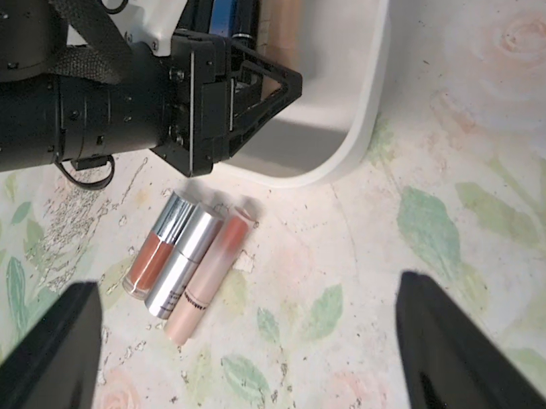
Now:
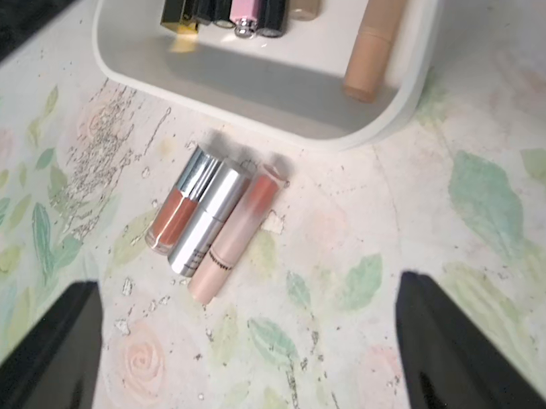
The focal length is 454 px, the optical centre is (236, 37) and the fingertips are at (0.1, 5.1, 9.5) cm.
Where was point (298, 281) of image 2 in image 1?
[268, 316]
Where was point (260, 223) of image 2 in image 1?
[232, 263]
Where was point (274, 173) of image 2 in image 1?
[244, 215]
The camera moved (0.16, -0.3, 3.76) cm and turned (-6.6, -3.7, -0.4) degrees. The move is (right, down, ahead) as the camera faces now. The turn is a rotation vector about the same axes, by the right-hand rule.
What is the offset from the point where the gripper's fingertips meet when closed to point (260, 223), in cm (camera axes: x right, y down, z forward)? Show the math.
In image 1: (232, 263)
Lens distortion: small, but non-square pixels can throw off triangulation
Depth ≈ 29.9 cm
Right of the camera ≈ 1.6 cm
Down from the camera ≈ 11.4 cm
From the fingertips = (right, down, depth) - fingertips = (1.6, 11.4, 29.9) - (0.1, 5.1, 9.5) = (1.5, 6.3, 20.4) cm
Between the fingers? no
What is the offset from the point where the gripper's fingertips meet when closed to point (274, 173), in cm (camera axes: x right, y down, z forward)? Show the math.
In image 1: (244, 215)
Lens distortion: small, but non-square pixels can throw off triangulation
Depth ≈ 29.9 cm
Right of the camera ≈ 2.5 cm
Down from the camera ≈ 8.4 cm
From the fingertips = (right, down, depth) - fingertips = (2.5, 8.4, 29.9) - (0.1, 5.1, 9.5) = (2.4, 3.3, 20.4) cm
Between the fingers? no
